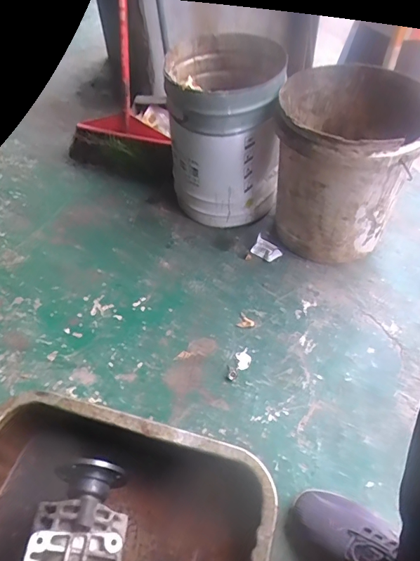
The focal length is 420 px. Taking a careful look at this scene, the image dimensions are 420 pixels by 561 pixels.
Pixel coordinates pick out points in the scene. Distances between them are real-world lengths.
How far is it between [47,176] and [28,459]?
2.503 ft

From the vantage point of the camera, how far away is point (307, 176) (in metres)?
0.757

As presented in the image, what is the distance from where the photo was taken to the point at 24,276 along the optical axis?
91.9cm

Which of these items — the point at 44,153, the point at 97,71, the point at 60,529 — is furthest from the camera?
the point at 97,71

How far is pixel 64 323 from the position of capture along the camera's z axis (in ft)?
2.770

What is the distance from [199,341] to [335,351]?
0.260 meters

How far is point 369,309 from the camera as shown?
33.43 inches

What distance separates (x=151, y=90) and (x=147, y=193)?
1.155 ft

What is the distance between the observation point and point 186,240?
3.225 ft

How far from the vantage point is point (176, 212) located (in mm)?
1035

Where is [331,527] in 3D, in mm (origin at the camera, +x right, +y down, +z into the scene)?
(164, 332, 562)

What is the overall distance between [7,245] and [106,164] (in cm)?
35.0

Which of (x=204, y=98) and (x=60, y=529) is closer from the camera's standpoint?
(x=60, y=529)

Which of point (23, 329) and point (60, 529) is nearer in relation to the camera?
point (60, 529)

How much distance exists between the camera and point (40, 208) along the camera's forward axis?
41.97 inches

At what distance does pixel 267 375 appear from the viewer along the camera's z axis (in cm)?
77.2

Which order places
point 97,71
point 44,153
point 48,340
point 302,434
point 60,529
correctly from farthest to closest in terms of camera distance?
point 97,71, point 44,153, point 48,340, point 302,434, point 60,529

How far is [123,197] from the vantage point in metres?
1.087

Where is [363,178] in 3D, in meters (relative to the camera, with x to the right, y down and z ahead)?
(0.269, -0.178, 0.734)

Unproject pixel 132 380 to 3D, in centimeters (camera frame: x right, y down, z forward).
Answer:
(-14.3, 18.4, 77.0)

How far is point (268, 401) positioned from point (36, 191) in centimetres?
80.8

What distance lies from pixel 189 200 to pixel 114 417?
54.3cm

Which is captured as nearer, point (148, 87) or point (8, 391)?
point (8, 391)
